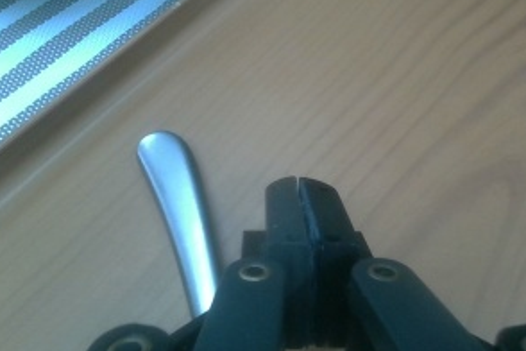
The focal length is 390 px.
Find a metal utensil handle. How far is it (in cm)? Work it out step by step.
Location: (179, 214)
Opposite edges: (167, 227), (206, 213)
Size in pixels = sqrt((206 - 167)^2 + (227 - 213)^2) = 41 px
Actual size ≈ 1.4 cm
Distance = focal length * actual size / size in pixels = 390 * 1.4 / 41 = 13.3 cm
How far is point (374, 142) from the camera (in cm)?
14.5
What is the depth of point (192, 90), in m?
0.155
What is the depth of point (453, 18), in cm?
17.3
